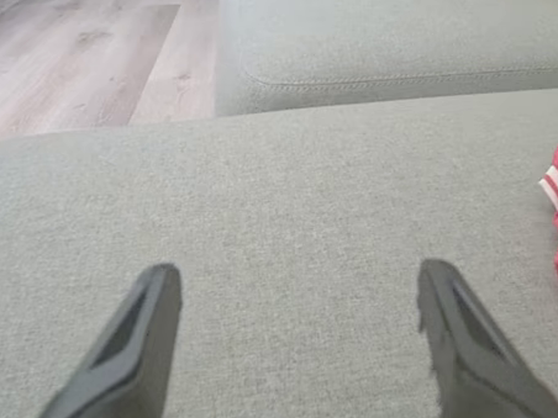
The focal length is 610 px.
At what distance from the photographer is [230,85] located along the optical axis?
29.32 inches

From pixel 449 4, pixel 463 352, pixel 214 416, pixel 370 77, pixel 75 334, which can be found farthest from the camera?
pixel 449 4

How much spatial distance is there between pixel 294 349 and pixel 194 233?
106mm

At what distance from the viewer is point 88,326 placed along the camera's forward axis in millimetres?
276

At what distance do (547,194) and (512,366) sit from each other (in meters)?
0.277

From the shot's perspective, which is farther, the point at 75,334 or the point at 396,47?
the point at 396,47

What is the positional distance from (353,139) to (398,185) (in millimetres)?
78

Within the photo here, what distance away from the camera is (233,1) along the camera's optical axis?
99.1 centimetres

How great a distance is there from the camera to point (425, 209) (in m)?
0.335

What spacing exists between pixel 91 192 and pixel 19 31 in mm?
2080

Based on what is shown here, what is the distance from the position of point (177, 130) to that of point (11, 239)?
17.9 centimetres

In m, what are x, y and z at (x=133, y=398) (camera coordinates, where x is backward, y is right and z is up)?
(-0.078, -0.019, -0.025)

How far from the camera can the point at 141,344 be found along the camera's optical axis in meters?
0.083

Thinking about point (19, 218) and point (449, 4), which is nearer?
point (19, 218)

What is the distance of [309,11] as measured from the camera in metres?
0.807

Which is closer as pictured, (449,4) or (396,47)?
(396,47)

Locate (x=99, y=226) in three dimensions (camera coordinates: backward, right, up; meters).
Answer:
(-0.349, -0.103, -0.010)

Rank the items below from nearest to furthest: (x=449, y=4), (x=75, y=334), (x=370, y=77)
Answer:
1. (x=75, y=334)
2. (x=370, y=77)
3. (x=449, y=4)

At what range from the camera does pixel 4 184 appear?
16.43 inches

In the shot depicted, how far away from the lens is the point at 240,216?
0.343 m

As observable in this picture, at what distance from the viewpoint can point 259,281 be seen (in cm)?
29.3

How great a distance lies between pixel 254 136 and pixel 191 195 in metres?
0.103

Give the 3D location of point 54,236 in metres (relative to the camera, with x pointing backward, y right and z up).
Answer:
(-0.347, -0.128, -0.016)
